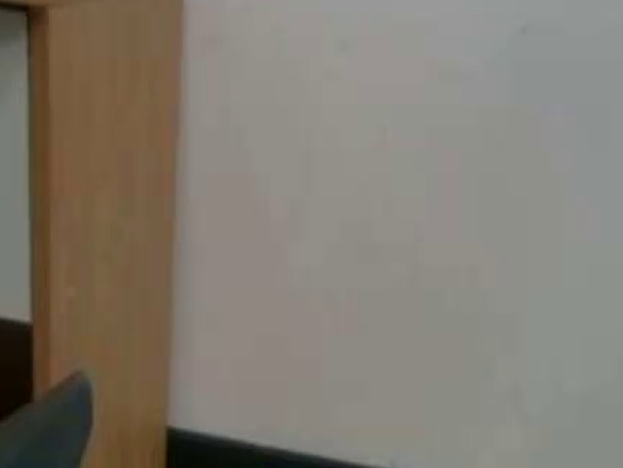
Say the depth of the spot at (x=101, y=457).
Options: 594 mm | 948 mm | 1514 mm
594 mm
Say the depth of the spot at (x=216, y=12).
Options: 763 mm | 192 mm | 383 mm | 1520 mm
763 mm
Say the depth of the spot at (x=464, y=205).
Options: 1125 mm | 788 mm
788 mm
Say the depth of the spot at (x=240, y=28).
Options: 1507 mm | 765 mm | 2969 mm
765 mm
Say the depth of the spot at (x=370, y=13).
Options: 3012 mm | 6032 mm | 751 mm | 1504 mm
751 mm
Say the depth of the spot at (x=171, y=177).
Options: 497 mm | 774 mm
774 mm
